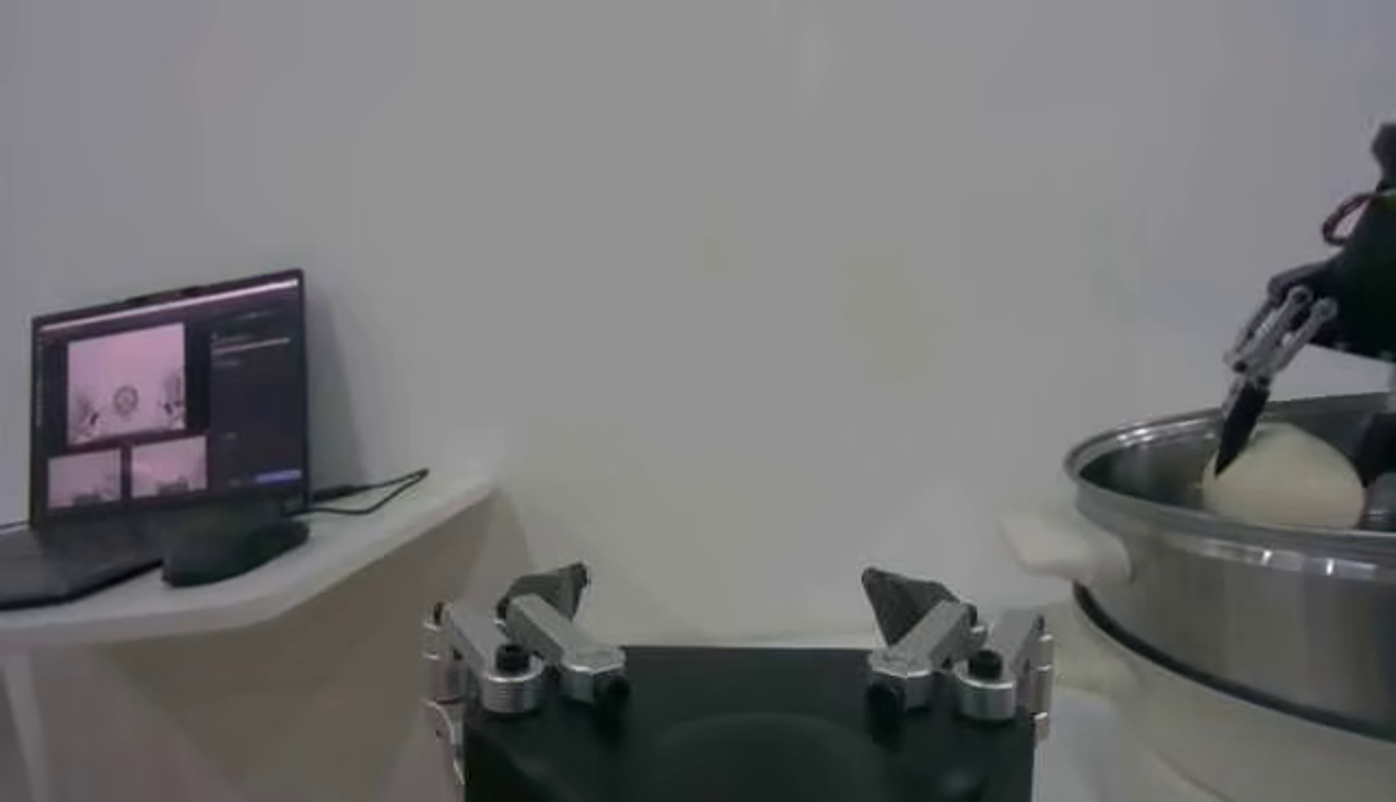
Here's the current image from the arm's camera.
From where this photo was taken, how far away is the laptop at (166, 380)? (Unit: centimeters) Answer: 81.7 centimeters or so.
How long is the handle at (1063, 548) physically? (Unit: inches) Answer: around 2.6 inches
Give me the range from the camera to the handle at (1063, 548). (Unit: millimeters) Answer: That's 355 millimeters.
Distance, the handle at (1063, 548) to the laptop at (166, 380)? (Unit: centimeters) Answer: The distance is about 92.5 centimeters.
